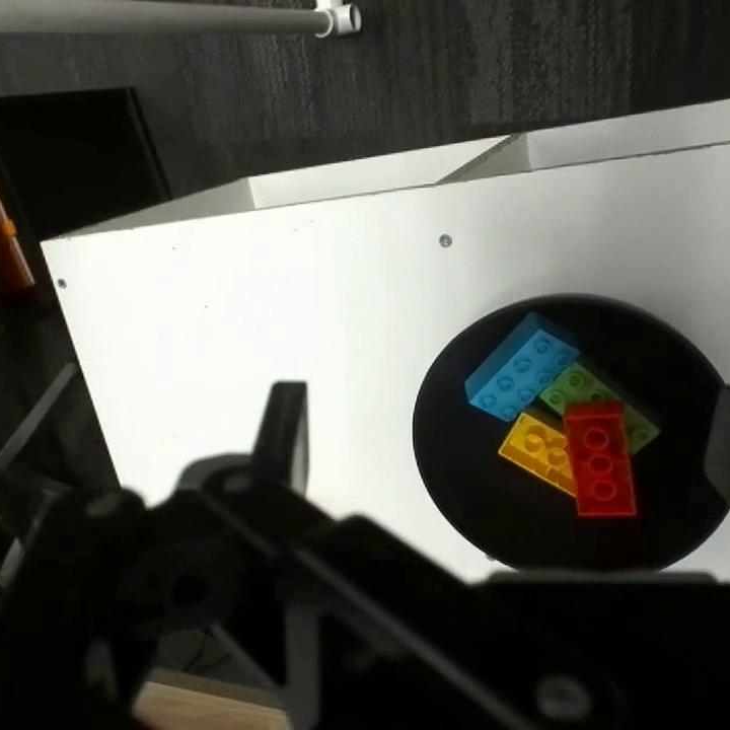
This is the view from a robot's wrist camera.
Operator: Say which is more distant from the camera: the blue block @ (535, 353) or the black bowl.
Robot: The black bowl
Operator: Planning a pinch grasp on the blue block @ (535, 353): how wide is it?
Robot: Roughly 3.4 cm
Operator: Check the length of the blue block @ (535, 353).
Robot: Roughly 6.1 cm
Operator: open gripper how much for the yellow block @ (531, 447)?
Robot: Roughly 3.8 cm
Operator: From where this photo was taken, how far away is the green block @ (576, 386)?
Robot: Roughly 40.4 cm
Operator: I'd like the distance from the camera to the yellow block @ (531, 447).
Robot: Roughly 42.4 cm
